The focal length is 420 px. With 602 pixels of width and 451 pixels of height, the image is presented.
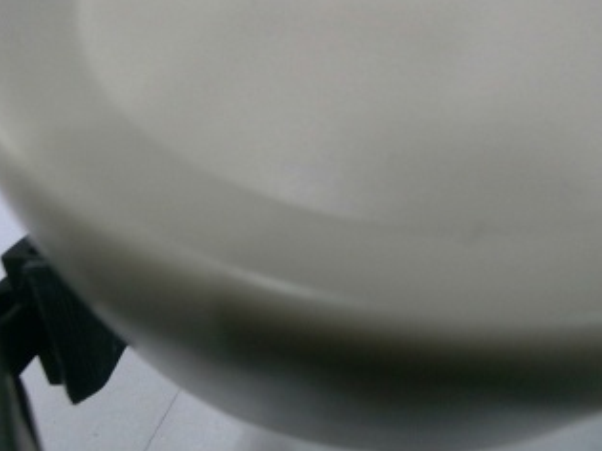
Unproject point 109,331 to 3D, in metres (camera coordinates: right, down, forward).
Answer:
(-0.035, 0.020, 0.079)

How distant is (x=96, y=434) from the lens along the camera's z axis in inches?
6.72

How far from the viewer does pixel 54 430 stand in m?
0.17

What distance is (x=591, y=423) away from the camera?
0.556ft

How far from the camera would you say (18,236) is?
0.723 feet

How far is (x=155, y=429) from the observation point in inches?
6.75

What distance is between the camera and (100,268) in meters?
0.08

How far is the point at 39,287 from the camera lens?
6.9 centimetres

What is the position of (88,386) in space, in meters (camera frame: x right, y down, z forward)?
(-0.038, 0.029, 0.076)

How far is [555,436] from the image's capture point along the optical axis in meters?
0.17

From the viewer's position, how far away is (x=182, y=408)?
0.17m
